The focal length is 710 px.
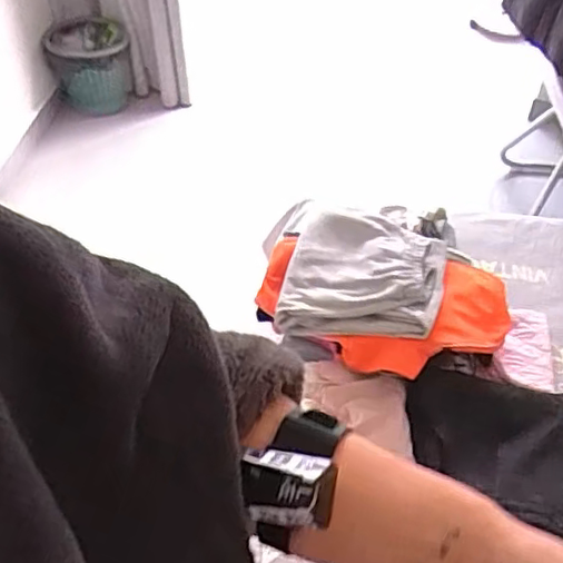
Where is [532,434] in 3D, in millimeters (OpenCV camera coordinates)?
(398, 243, 1082)

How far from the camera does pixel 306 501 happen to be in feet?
1.128

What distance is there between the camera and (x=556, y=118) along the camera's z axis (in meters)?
2.053

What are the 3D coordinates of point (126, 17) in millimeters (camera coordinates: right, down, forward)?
(-567, -981, 2701)

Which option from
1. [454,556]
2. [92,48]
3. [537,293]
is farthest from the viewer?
[92,48]

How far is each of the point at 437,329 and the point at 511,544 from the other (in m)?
0.768

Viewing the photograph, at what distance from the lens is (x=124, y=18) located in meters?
2.677

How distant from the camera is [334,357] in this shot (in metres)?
1.150

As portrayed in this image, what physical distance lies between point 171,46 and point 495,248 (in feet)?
5.932

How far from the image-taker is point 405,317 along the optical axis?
3.543 feet

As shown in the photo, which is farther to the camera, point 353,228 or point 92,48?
point 92,48

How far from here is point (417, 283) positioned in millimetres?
1105

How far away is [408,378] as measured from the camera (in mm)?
1108

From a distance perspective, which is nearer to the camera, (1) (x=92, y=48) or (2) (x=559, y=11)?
(2) (x=559, y=11)

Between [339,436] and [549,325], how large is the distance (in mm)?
957

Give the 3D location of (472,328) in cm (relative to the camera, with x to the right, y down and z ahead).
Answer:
(31.2, 7.7, 112.2)

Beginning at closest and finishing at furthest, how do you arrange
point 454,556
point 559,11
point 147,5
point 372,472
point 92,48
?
1. point 454,556
2. point 372,472
3. point 559,11
4. point 92,48
5. point 147,5

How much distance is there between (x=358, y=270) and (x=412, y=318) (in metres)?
0.122

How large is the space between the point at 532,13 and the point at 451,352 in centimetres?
125.7

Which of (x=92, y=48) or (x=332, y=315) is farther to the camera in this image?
(x=92, y=48)

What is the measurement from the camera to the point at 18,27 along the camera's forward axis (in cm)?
257.3

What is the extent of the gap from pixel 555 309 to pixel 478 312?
262mm

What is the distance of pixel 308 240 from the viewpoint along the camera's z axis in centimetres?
118.3
